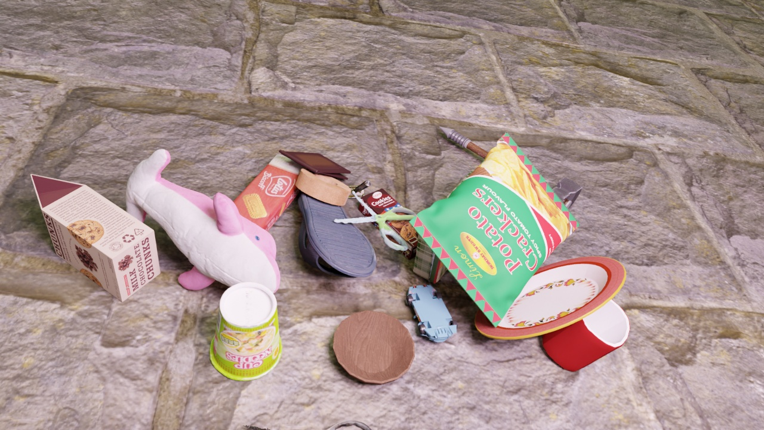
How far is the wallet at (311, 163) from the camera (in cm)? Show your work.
Endpoints: (282, 150), (342, 180)
Real size ≈ 12.3 cm
Size in the image = √((342 − 282)² + (180 − 150)²) = 67 px
Focal length ≈ 550 px
Distance from the camera = focal length × real size ÷ size in the image = 550 × 12.3 ÷ 67 = 101.0 cm
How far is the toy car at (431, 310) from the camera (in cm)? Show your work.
Endpoints: (414, 285), (443, 341)
Real size ≈ 9.7 cm
Size in the image = √((443 − 414)² + (341 − 285)²) = 63 px
Distance from the camera = focal length × real size ÷ size in the image = 550 × 9.7 ÷ 63 = 84.7 cm
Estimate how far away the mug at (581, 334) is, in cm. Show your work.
Endpoints: (549, 357), (627, 316)
Real size ≈ 13.4 cm
Size in the image = √((627 − 549)² + (357 − 316)²) = 88 px
Distance from the camera = focal length × real size ÷ size in the image = 550 × 13.4 ÷ 88 = 83.8 cm
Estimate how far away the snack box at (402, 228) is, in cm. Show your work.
Endpoints: (359, 193), (416, 249)
Real size ≈ 14.1 cm
Size in the image = √((416 − 359)² + (249 − 193)²) = 80 px
Distance from the camera = focal length × real size ÷ size in the image = 550 × 14.1 ÷ 80 = 96.9 cm
